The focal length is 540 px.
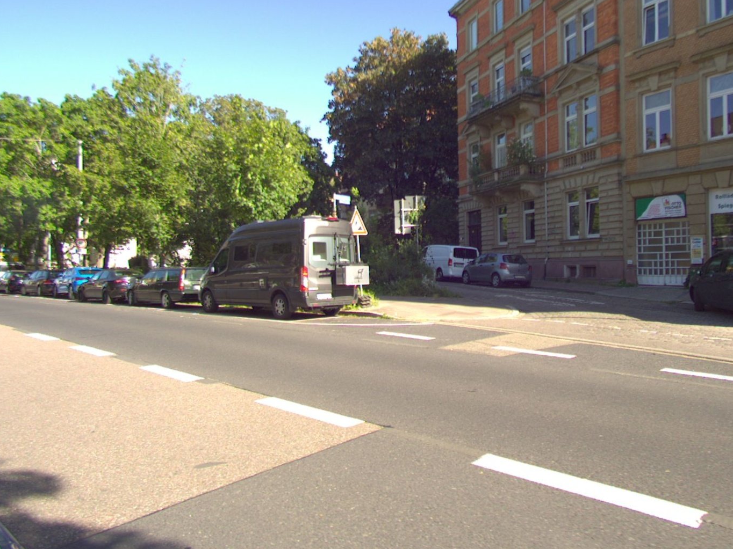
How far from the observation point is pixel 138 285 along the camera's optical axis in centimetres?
2061

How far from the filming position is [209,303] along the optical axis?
56.3 feet

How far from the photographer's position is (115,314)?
1562cm

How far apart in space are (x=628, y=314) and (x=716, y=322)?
6.04 ft

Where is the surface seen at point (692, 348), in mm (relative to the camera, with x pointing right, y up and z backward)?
(5191, -1150, -8218)

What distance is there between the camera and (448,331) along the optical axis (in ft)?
34.8

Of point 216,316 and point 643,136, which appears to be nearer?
point 216,316

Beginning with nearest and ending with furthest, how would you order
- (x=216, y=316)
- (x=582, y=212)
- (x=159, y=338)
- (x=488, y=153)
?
(x=159, y=338), (x=216, y=316), (x=582, y=212), (x=488, y=153)

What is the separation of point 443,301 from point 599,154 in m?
10.4

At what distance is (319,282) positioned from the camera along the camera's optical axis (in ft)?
46.6

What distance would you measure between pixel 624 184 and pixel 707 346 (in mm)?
13613

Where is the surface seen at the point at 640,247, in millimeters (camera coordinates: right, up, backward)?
(10600, 1007, -19998)

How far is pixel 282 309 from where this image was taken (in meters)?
14.5

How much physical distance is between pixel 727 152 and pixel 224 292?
55.5 ft

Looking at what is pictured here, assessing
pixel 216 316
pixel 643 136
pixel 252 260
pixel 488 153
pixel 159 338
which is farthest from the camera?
pixel 488 153

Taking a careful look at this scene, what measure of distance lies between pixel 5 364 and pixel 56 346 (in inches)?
59.7

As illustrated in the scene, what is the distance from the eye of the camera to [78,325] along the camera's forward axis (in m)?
12.6

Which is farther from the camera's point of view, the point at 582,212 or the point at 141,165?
the point at 141,165

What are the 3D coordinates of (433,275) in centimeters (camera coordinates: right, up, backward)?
(246, -1, -1931)

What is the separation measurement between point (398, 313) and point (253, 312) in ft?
14.3

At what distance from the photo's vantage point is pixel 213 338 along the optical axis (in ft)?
33.0

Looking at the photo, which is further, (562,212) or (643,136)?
(562,212)

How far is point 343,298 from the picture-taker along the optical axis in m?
14.7
